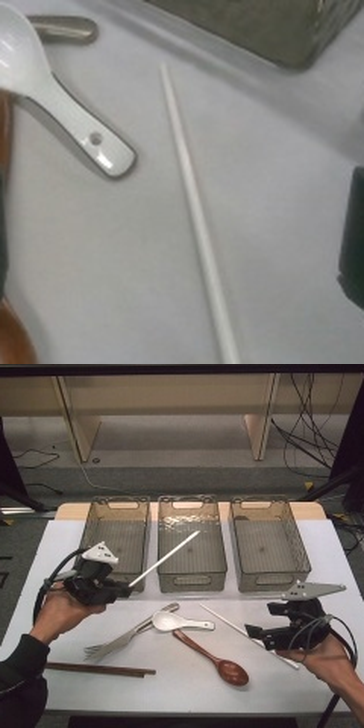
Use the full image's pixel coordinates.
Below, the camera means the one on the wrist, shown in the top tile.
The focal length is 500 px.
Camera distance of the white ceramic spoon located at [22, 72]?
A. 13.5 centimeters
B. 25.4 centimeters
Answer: B
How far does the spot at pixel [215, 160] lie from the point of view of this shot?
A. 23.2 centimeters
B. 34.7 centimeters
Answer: A
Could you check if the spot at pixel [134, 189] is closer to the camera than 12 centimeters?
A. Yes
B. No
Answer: B
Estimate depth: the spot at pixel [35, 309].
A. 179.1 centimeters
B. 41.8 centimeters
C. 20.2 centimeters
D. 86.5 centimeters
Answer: C
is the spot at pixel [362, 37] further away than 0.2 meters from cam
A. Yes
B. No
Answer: A
